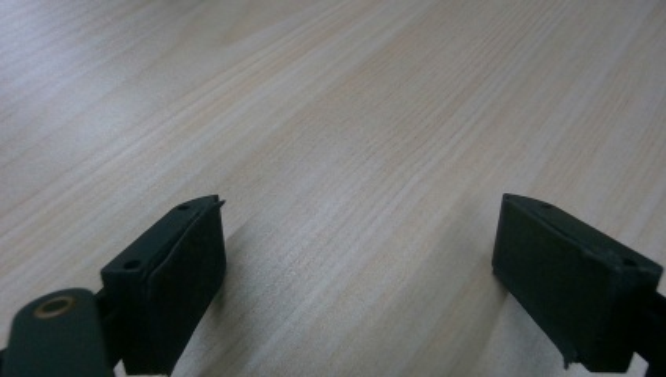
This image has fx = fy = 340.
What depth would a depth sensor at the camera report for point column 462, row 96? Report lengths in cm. 13.7 cm.
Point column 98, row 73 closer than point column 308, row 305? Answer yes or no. No.
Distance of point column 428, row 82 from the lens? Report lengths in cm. 14.0 cm.
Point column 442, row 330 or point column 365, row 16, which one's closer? Point column 442, row 330.
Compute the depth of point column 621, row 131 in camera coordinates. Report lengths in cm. 12.9 cm.
